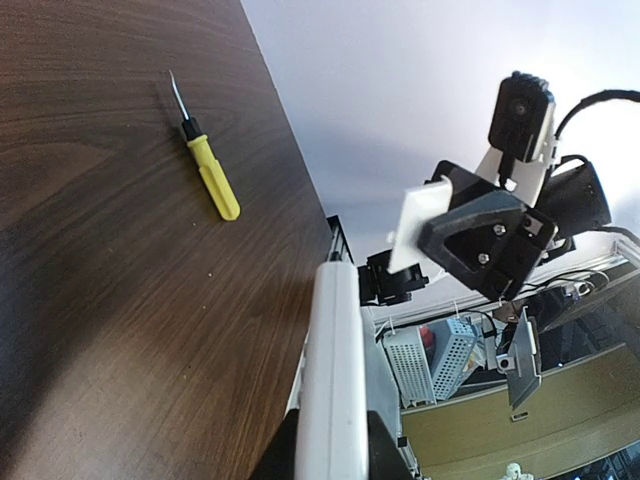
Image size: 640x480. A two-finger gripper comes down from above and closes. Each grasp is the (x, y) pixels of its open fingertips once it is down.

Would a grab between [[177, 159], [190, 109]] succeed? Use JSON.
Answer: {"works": true}

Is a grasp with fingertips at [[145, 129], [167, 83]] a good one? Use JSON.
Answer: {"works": false, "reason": "slips"}

